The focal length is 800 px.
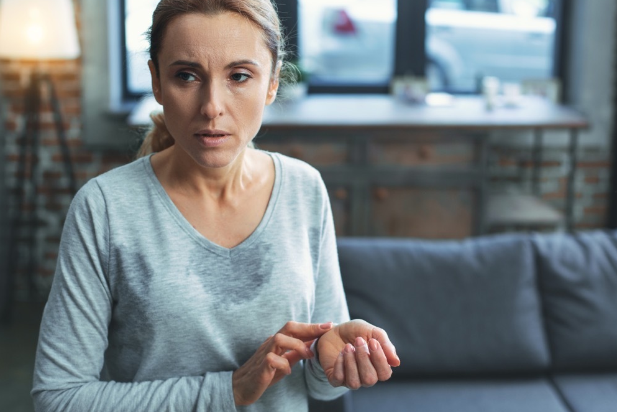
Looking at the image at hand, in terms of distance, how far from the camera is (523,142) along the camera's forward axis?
4099 millimetres

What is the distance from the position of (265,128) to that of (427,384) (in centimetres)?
145

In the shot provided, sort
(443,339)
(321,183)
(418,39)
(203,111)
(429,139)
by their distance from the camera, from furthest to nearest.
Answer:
1. (418,39)
2. (429,139)
3. (443,339)
4. (321,183)
5. (203,111)

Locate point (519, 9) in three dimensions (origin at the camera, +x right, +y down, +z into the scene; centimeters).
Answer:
(111, -103, 423)

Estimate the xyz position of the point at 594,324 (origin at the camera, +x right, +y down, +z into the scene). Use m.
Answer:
(0.83, 0.34, 2.35)

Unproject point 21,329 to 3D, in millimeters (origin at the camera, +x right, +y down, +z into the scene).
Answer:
(-1316, 565, 3660)

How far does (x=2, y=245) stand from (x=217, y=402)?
2.97 metres

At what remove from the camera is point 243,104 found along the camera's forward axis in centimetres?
111

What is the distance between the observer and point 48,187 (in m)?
3.99

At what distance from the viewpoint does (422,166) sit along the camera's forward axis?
3.53 metres

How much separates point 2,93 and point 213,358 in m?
3.12

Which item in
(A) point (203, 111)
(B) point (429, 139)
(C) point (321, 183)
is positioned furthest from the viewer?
(B) point (429, 139)

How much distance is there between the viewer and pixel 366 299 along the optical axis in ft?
7.61

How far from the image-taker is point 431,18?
417 cm

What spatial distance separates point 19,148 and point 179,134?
3.09m

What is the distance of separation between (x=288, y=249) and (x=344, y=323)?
0.45ft

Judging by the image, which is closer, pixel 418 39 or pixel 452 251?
pixel 452 251

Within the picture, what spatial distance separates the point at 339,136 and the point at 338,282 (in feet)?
7.34

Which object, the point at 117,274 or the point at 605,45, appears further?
the point at 605,45

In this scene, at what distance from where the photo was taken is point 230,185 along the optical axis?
1205 mm

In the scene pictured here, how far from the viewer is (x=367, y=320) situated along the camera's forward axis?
232 cm

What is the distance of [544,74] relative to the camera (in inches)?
170

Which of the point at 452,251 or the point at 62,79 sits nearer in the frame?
the point at 452,251
